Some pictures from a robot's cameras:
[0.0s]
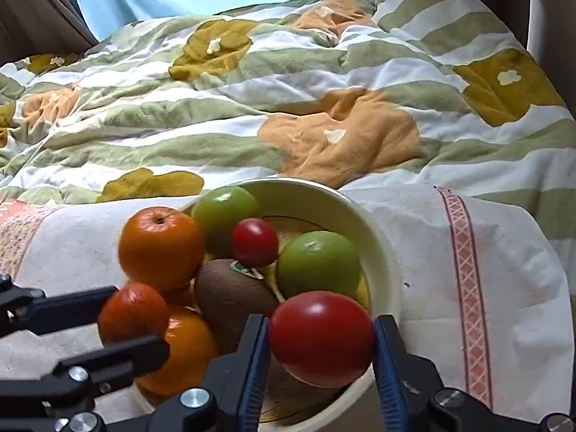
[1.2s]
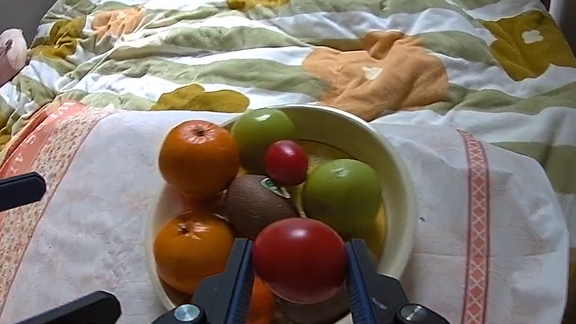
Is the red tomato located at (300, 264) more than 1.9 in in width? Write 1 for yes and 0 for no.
0
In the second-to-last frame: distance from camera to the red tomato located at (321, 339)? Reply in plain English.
Roughly 4.0 in.
